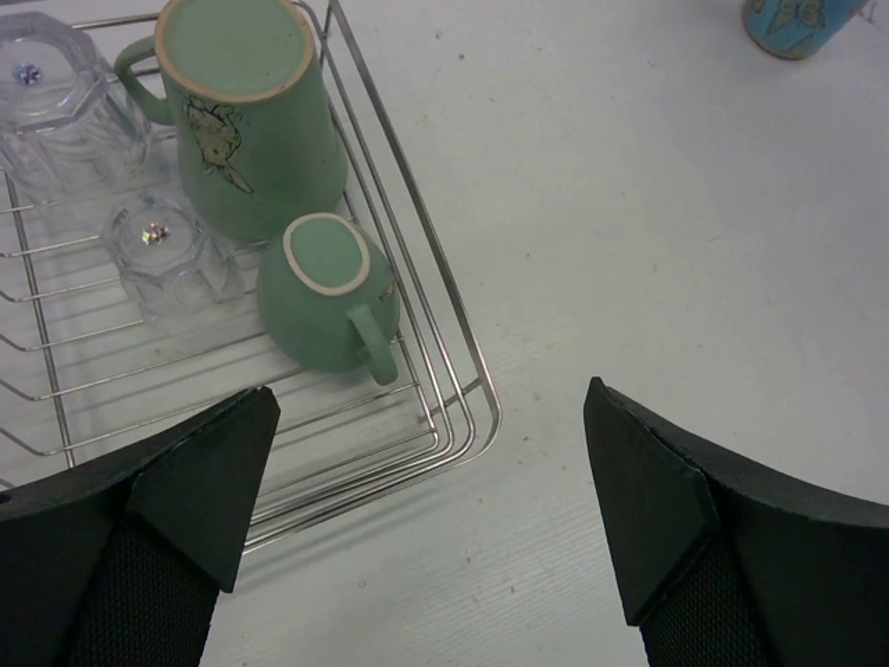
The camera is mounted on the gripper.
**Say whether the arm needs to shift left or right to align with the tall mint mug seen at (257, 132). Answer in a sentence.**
The tall mint mug seen at (257, 132) lies to the gripper's left.

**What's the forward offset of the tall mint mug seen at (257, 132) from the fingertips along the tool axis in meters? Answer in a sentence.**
The along-axis distance from the fingertips to the tall mint mug seen at (257, 132) works out to 0.175 metres.

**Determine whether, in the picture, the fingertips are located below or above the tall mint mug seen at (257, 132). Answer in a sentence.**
The fingertips appear below the tall mint mug seen at (257, 132) in the picture.

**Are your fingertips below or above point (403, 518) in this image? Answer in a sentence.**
In the image, the fingertips are above point (403, 518).

